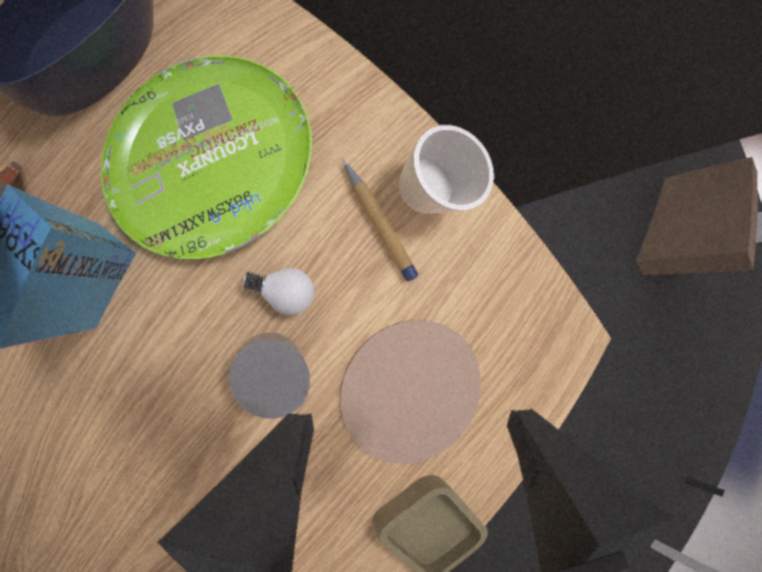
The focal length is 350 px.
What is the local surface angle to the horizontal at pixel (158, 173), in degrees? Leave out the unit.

0

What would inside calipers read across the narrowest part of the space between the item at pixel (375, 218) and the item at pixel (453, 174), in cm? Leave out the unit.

1.8

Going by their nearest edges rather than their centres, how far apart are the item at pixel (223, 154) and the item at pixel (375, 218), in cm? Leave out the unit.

2.2

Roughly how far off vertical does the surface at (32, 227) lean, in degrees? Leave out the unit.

90

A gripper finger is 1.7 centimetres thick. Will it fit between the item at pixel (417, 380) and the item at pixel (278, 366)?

yes

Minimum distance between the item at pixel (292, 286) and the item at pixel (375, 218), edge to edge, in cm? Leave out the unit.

5.4

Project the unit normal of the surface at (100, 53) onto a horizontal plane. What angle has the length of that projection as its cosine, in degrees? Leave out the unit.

2

